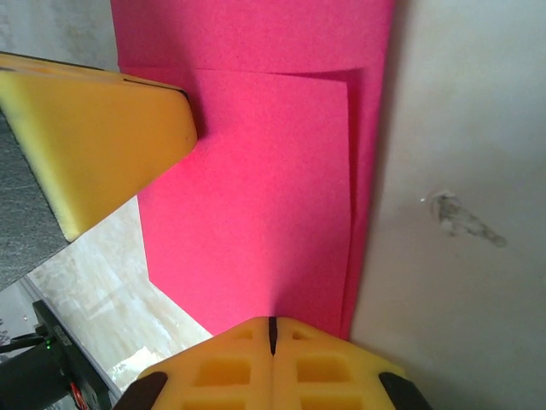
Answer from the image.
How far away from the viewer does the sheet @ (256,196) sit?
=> 8.3 cm
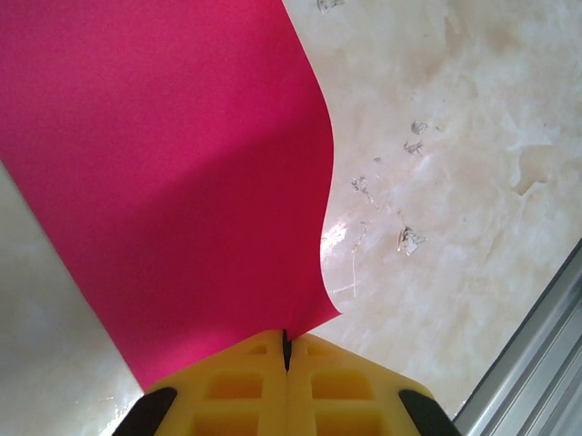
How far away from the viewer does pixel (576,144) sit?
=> 24.3 cm
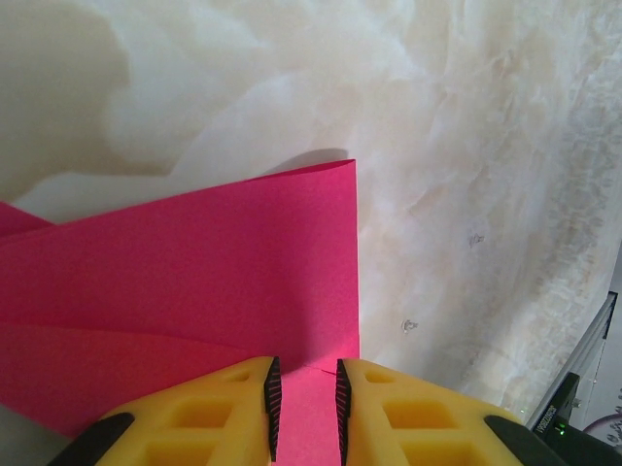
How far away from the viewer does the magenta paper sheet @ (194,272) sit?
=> 7.3 cm
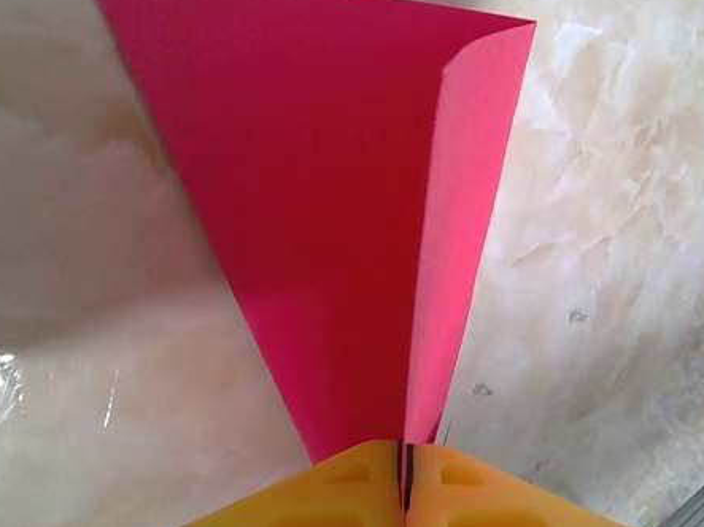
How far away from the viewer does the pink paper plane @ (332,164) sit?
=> 11.2 cm
